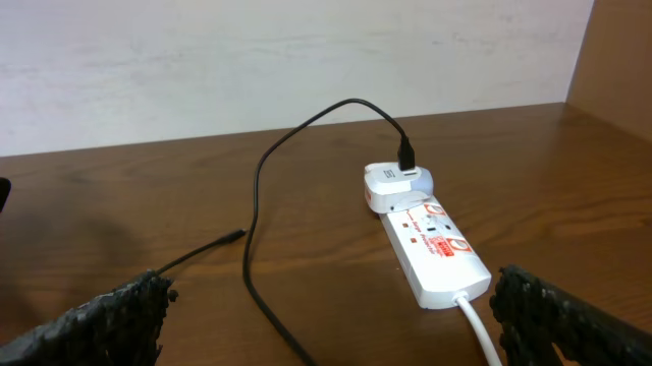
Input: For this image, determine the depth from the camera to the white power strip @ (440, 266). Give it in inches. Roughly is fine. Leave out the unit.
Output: 11
